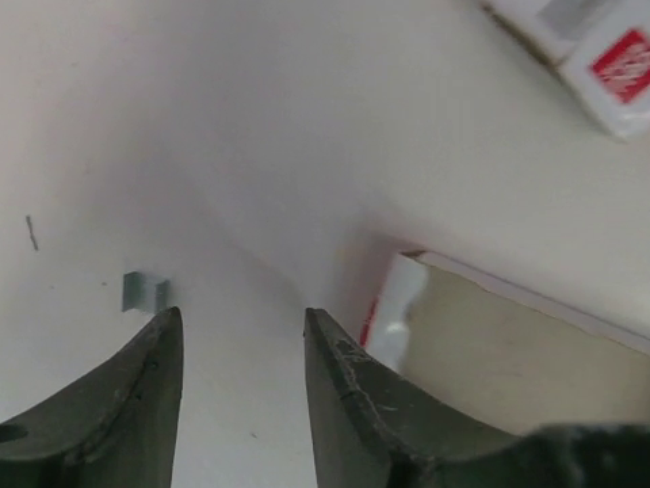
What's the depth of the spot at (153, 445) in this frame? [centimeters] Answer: 9.9 centimeters
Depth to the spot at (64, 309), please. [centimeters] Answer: 19.0 centimeters
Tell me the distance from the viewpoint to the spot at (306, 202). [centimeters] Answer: 15.2 centimeters
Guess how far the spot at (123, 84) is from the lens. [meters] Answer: 0.166 meters
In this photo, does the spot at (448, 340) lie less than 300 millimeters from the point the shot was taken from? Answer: Yes
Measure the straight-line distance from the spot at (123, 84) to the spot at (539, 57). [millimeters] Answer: 110 millimeters
